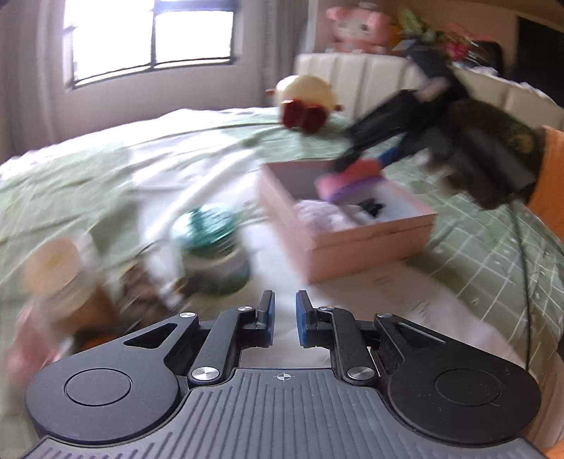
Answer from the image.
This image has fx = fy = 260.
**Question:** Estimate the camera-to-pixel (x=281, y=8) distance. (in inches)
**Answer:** 59.6 inches

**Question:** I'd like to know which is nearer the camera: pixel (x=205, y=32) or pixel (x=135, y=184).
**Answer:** pixel (x=135, y=184)

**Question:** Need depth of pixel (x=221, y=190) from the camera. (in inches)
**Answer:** 17.9 inches

